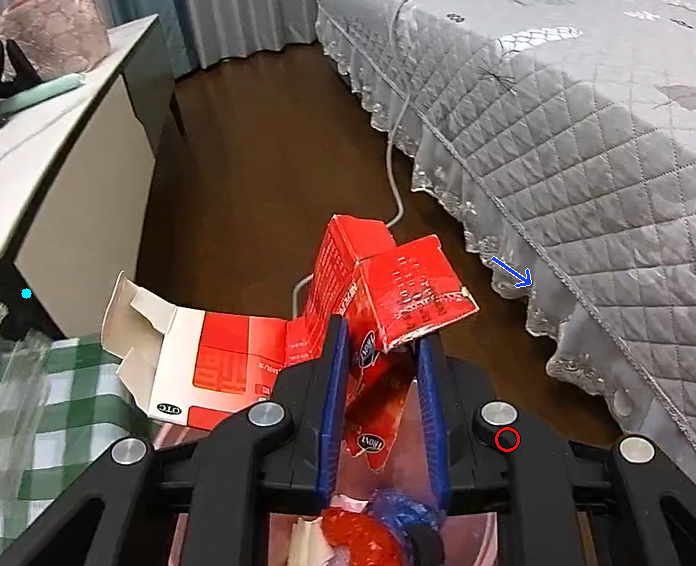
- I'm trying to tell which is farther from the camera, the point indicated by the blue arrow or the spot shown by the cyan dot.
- The point indicated by the blue arrow
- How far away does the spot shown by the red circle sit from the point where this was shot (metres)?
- Around 0.072 metres
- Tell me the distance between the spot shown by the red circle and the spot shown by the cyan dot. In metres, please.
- Around 0.391 metres
